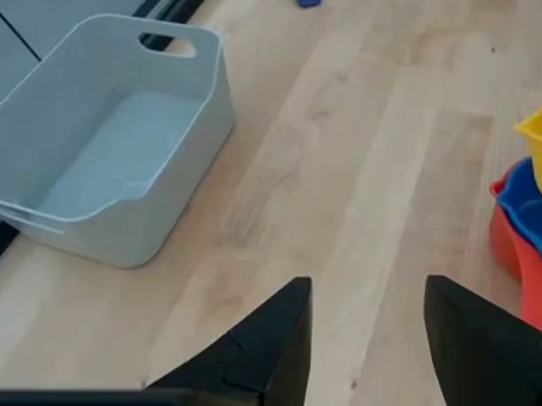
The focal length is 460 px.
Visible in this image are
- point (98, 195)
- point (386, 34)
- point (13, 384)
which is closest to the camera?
point (13, 384)

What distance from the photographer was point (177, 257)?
364 mm

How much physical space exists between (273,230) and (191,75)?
0.165 meters

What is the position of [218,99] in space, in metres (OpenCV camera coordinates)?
(-0.042, -0.085, 0.388)

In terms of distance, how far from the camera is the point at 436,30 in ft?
1.531

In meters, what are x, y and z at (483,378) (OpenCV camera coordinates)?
(0.035, 0.029, 0.070)

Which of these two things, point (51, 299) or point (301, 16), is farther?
point (301, 16)

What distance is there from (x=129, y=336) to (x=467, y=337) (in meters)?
0.297

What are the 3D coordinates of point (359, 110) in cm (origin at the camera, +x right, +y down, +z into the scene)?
(8.2, -8.5, 41.9)

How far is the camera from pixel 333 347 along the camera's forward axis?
297mm

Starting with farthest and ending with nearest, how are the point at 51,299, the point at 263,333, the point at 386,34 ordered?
the point at 386,34, the point at 51,299, the point at 263,333

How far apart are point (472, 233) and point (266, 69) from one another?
0.266m

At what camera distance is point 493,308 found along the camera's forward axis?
8.1cm

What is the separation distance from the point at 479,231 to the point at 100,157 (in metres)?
0.333

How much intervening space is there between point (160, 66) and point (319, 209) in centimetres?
20.2

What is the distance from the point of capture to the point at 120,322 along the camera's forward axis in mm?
340

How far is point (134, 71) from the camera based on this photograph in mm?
453

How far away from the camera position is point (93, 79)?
443 millimetres

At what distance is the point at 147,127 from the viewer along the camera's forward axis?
1.476ft

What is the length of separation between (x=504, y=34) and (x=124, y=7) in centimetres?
201.9

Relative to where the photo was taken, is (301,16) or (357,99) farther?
(301,16)

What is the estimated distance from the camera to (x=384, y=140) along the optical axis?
393 mm
